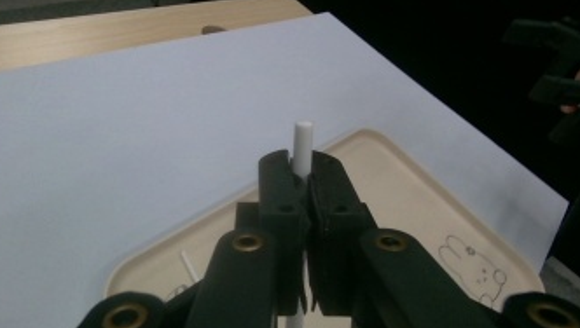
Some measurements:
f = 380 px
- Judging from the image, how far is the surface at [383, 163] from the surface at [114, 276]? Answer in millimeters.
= 328
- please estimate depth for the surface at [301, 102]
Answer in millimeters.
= 495
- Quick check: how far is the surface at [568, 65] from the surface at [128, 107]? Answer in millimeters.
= 444
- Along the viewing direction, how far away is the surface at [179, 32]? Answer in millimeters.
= 535
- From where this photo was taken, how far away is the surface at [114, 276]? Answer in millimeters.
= 257
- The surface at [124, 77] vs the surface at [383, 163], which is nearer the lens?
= surface at [124, 77]
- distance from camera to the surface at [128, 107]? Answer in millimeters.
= 376
